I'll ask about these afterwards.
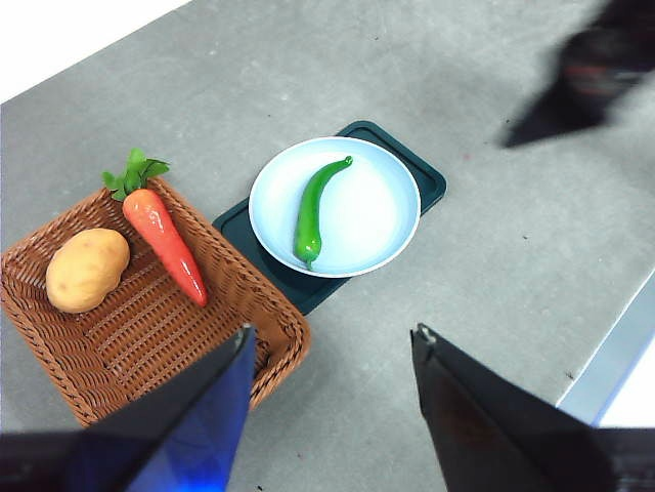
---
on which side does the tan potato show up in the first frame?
left
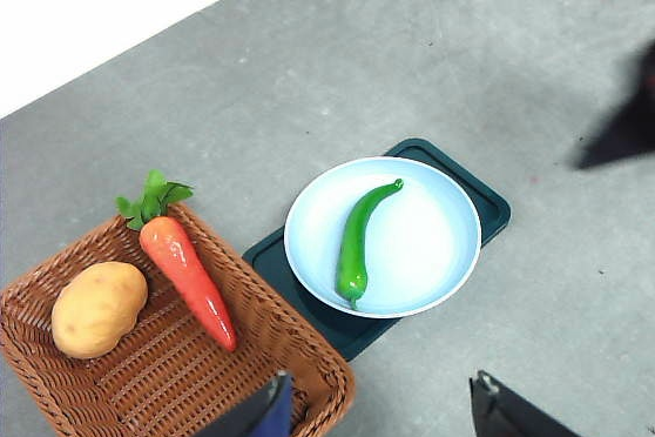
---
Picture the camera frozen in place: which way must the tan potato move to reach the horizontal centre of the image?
right
